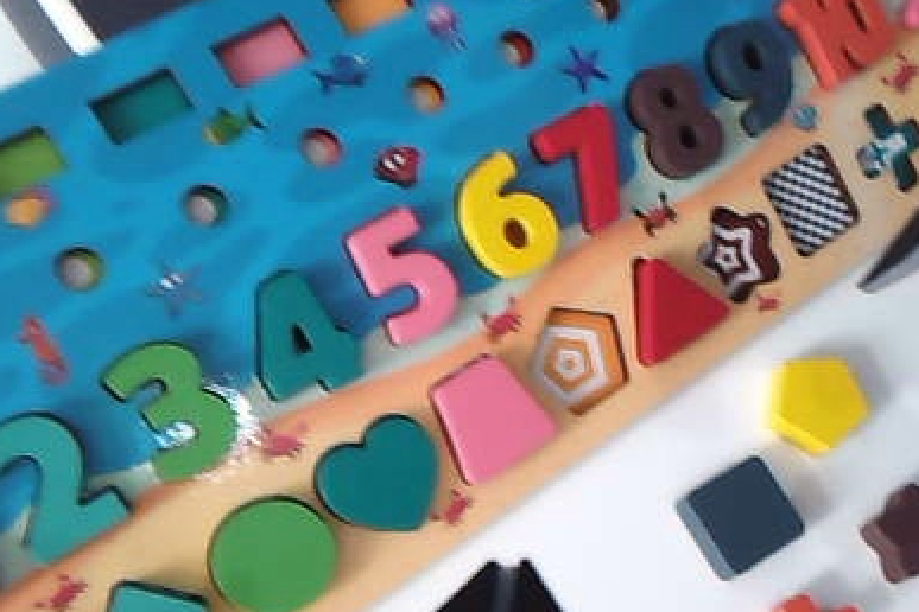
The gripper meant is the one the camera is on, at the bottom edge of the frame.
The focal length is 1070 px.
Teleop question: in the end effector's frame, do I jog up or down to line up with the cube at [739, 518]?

down

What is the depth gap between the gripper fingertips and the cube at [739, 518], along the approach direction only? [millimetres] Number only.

196

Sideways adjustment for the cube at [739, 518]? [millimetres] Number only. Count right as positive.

56

